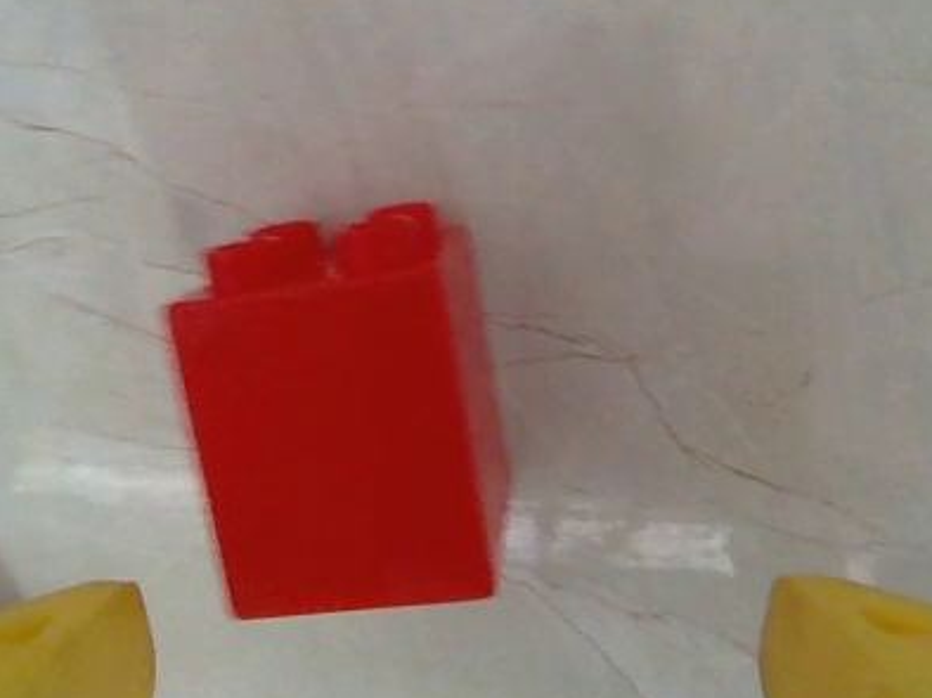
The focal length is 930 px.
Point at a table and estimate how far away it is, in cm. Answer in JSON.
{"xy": [829, 62], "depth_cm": 11.7}
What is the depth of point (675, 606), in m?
0.133
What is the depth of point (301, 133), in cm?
12.8
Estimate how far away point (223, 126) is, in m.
0.129
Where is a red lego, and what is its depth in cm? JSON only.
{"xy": [344, 410], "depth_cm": 10.4}
